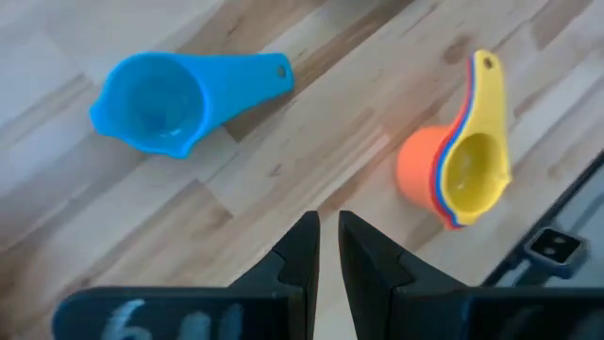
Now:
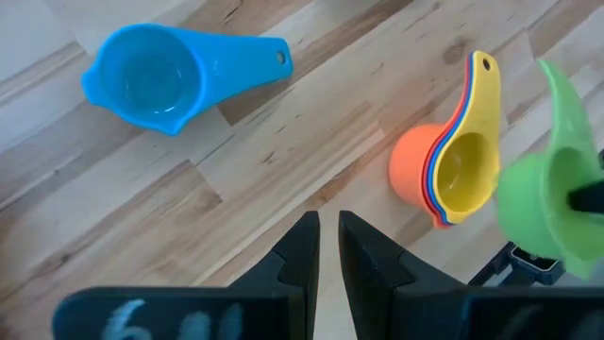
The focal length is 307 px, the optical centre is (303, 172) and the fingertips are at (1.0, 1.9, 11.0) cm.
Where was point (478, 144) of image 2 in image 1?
[486, 144]
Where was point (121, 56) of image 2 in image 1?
[126, 87]
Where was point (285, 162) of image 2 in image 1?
[292, 174]
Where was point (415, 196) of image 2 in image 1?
[424, 199]
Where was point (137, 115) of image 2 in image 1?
[145, 141]
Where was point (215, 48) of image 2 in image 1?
[217, 70]
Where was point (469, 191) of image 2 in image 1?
[479, 191]
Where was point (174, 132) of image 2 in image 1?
[182, 155]
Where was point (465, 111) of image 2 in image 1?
[470, 112]
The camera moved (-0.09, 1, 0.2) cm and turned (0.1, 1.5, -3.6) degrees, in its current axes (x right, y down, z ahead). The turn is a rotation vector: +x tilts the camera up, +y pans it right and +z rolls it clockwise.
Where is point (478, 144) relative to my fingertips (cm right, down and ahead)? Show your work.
Match in image 1: (486, 144)
Lens distortion: small
Without the rotation = (486, 144) rotated by (-0.1, -1.5, 3.6) degrees = (477, 156)
Shift in y = 156 - 144 = 12 px
Pixels from centre = 156 - 172 = -16 px
Depth = (focal length × move down - pixels from centre × move ahead) / shift = (307 × 1 - (-16) × 0.2) / 12 = (307 - (-3.2)) / 12 = 310.2 / 12 = 25.8 cm
Right of the camera ≈ 14.9 cm
Down from the camera ≈ -2.4 cm
Offset = (right, down, depth) - fingertips = (14.9, -2.4, 25.8) - (1.0, 1.9, 11.0) = (13.9, -4.3, 14.8) cm
Between the fingers? no
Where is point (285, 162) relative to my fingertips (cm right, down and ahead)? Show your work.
Match in image 1: (292, 174)
Lens distortion: small, but the point shifts too little to triangulate reliably
Depth by eye ≈ 25.9 cm
Right of the camera = (x - centre x) × depth / focal length = (285 - 303) × 25.9 / 307 = -1.5 cm
Down from the camera = (y - centre y) × depth / focal length = (162 - 172) × 25.9 / 307 = -0.8 cm
Offset = (right, down, depth) - fingertips = (-1.5, -0.8, 25.9) - (1.0, 1.9, 11.0) = (-2.5, -2.7, 14.9) cm
Between the fingers? no
